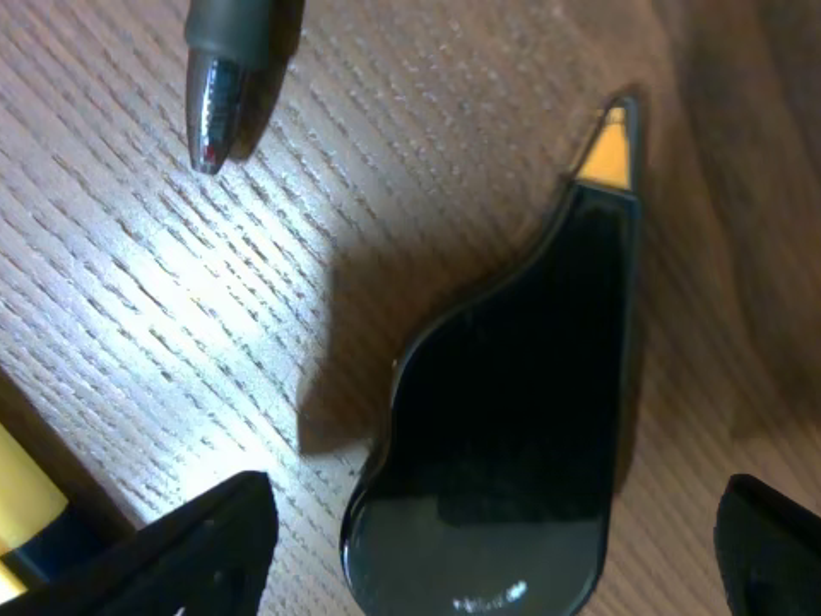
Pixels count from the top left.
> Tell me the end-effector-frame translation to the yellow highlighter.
Shift 8.0 centimeters left, 0.4 centimeters down and 0.4 centimeters back.
